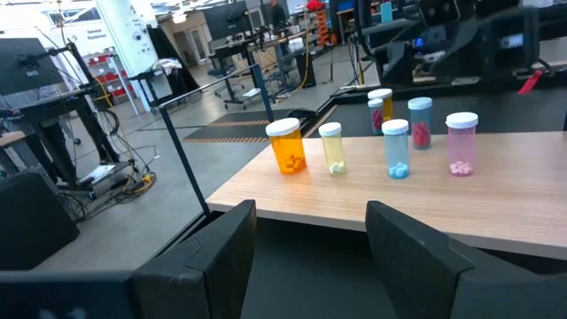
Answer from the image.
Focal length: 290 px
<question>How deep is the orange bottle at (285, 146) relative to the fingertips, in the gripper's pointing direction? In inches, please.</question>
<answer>10 inches</answer>
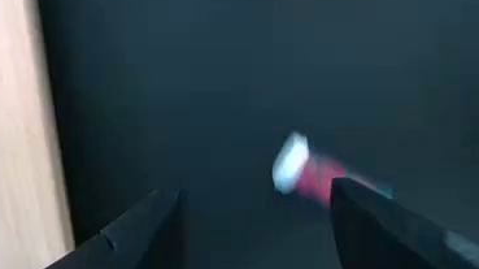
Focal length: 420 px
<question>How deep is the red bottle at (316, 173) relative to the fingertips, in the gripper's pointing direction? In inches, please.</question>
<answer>5 inches</answer>
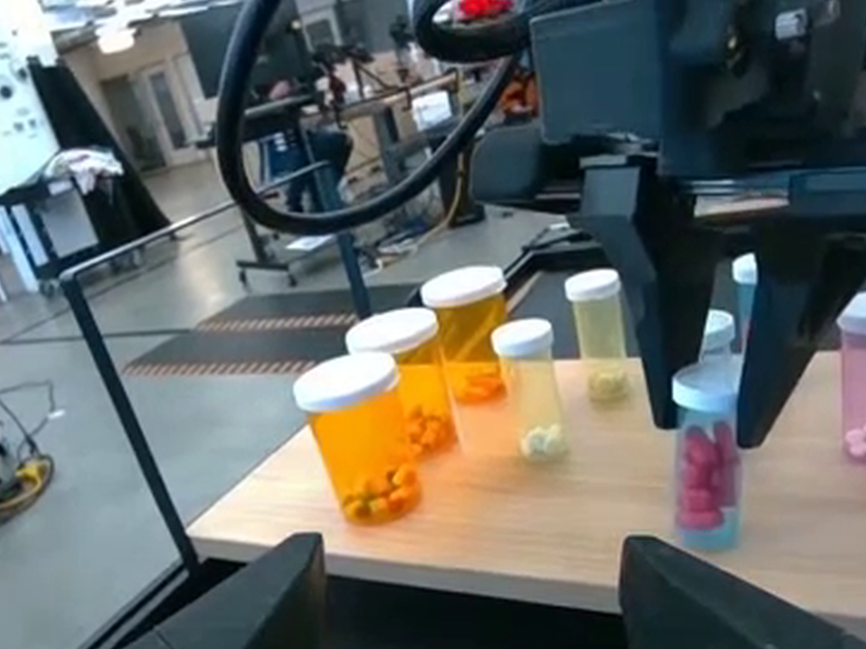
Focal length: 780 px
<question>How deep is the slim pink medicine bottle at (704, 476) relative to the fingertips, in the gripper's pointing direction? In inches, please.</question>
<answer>6 inches</answer>
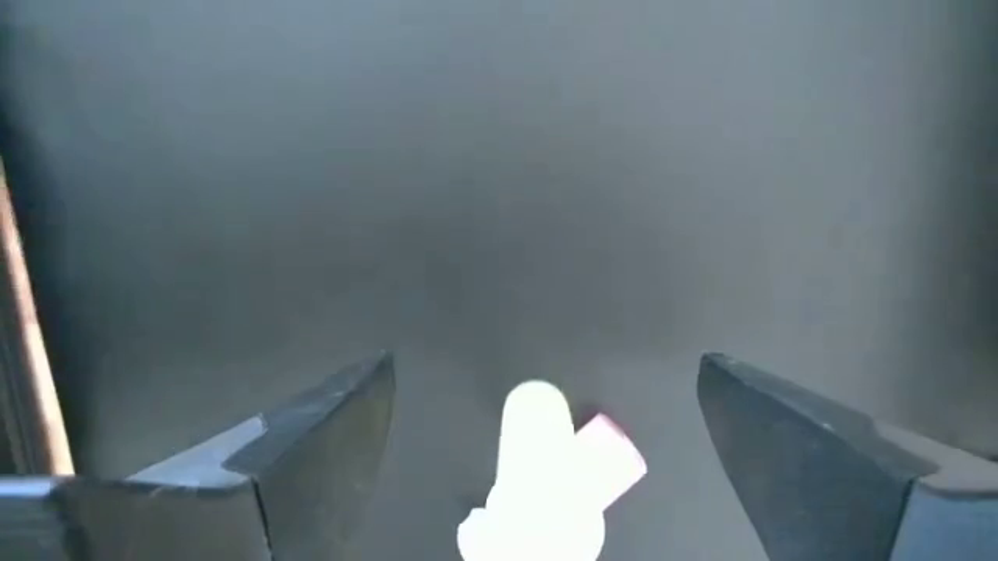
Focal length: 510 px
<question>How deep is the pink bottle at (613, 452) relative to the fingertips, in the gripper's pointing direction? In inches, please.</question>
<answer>2 inches</answer>
